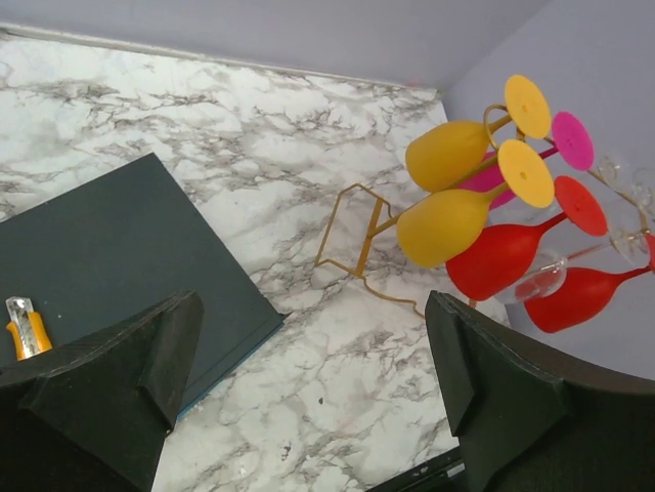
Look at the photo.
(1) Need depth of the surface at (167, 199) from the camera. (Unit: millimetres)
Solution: 521 millimetres from the camera.
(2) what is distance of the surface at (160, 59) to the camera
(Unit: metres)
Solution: Close to 0.621 metres.
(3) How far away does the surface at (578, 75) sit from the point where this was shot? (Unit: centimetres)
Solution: About 70.3 centimetres from the camera.
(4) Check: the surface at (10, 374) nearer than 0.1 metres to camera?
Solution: Yes.
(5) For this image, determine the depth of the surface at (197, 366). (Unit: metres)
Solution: It's roughly 0.483 metres from the lens.
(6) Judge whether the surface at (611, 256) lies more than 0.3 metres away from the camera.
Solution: Yes.
